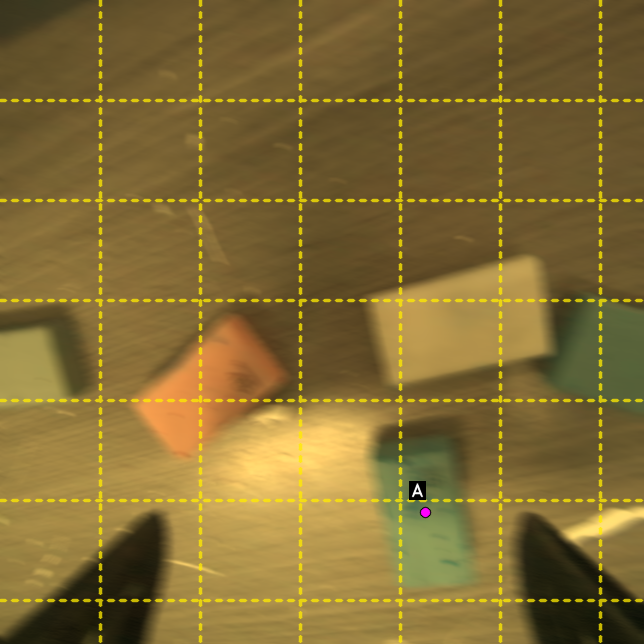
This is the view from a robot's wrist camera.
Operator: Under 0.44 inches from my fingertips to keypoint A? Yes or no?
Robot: No.
